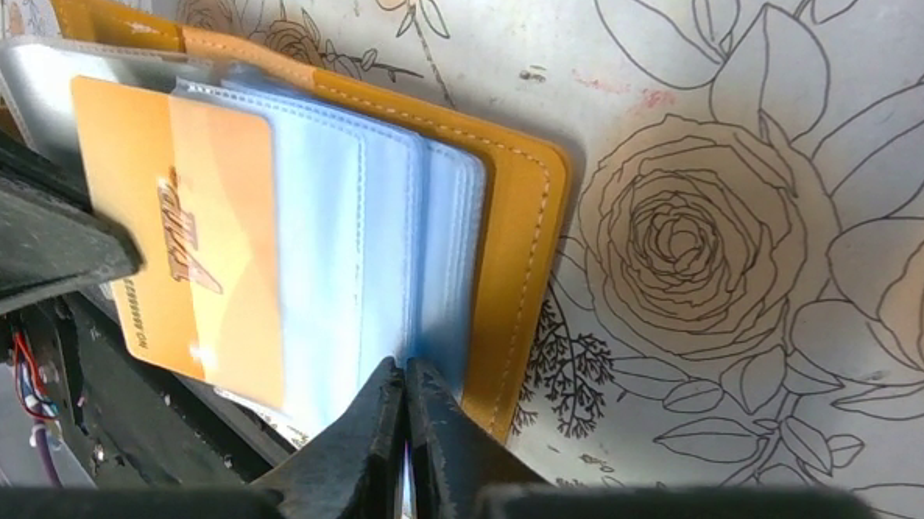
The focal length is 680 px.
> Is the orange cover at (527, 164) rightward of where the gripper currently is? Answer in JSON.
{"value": true}
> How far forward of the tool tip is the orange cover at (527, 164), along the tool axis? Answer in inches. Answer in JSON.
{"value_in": 0.4}
